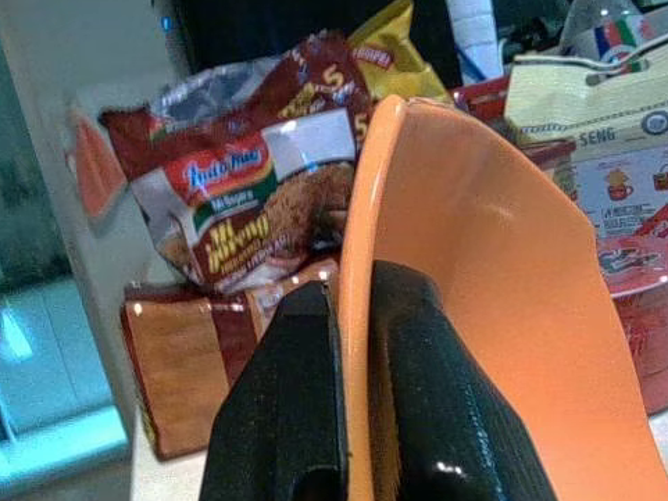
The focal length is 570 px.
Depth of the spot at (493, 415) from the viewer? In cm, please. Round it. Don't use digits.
six centimetres
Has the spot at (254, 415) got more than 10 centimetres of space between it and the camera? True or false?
false
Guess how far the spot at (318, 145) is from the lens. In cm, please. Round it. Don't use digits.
thirty-nine centimetres
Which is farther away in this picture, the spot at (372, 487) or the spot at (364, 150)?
the spot at (364, 150)
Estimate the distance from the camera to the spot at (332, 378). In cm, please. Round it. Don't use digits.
seven centimetres
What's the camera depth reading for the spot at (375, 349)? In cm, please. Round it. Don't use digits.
seven centimetres
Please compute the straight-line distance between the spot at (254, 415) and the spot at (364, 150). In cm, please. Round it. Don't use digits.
four centimetres
